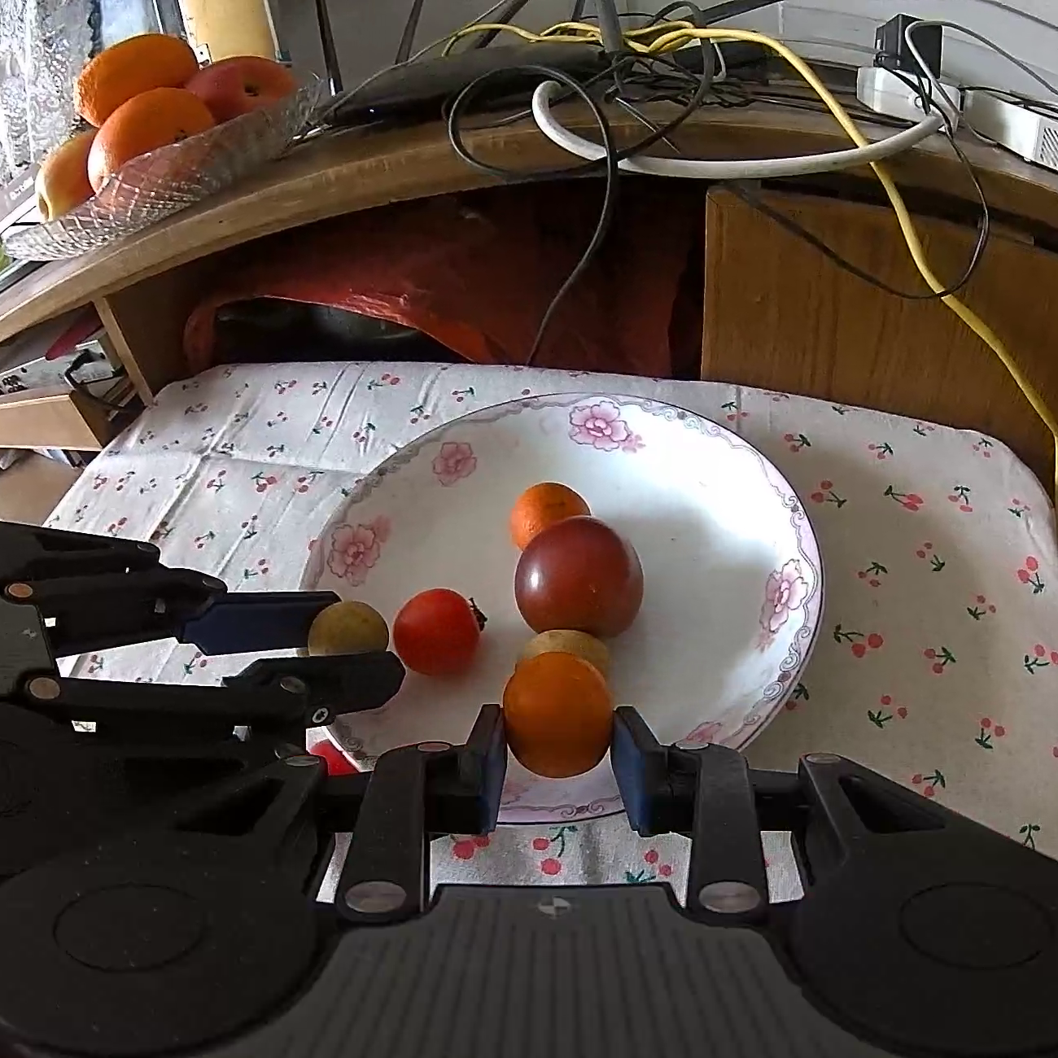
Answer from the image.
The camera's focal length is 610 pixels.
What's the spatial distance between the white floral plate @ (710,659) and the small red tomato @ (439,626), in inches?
3.5 inches

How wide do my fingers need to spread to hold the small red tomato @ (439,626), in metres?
0.029 metres

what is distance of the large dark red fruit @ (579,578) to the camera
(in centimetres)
18.2 centimetres

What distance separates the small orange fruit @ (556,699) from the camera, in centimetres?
14.1 centimetres

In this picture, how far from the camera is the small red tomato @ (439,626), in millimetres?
193 millimetres

